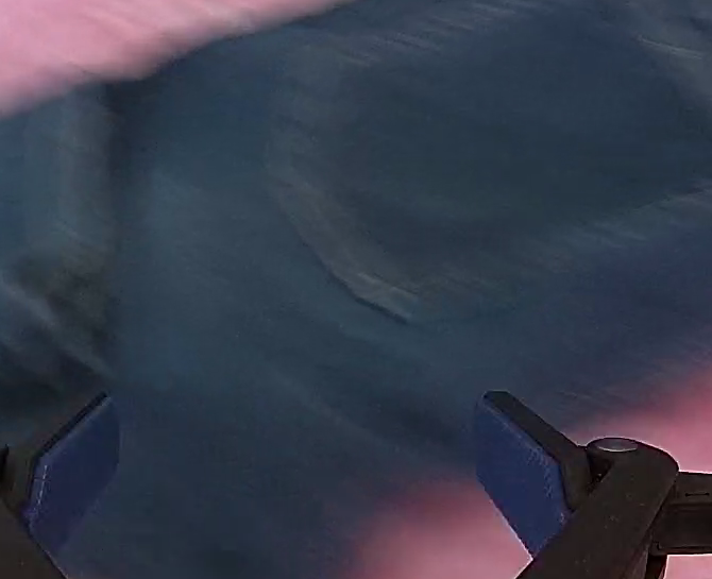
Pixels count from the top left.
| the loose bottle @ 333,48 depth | can't see any loose bottle |
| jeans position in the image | 395,159 |
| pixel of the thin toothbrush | thin toothbrush not found |
